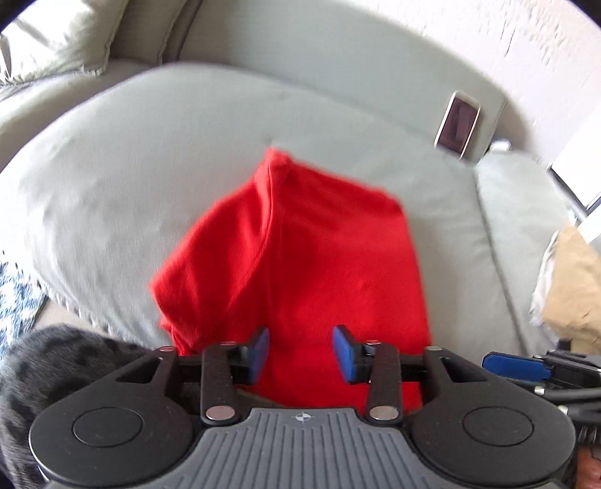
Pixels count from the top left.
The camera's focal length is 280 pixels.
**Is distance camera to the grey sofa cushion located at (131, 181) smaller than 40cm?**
yes

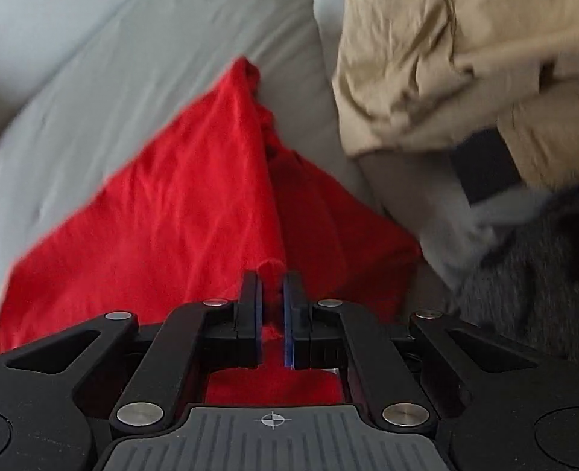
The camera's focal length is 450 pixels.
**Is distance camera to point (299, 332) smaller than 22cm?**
yes

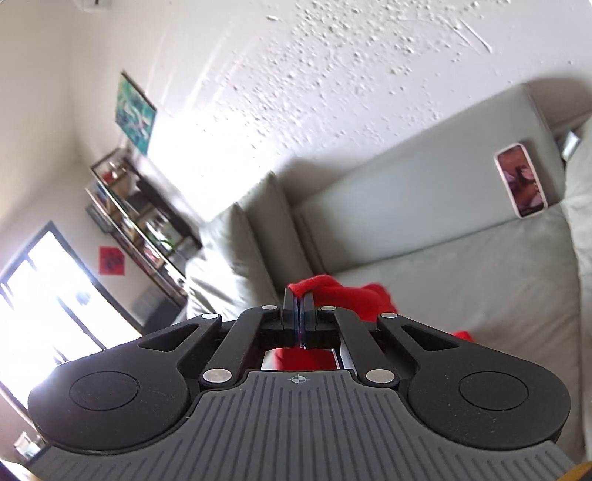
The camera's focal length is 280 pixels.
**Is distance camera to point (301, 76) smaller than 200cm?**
yes

